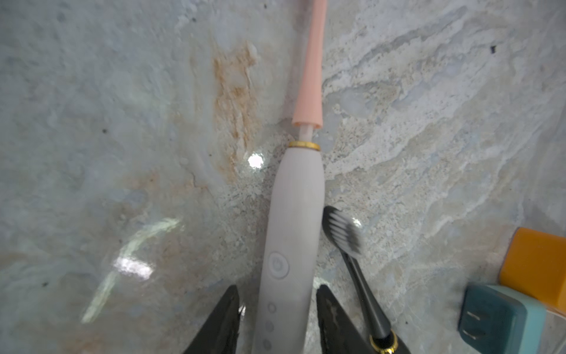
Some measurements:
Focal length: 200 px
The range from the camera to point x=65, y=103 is 72 mm.
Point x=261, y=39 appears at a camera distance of 90 mm.
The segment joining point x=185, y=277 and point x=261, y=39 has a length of 107 mm.
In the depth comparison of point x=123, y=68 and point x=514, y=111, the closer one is point x=123, y=68.
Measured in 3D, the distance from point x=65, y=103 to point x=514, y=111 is 269 mm.
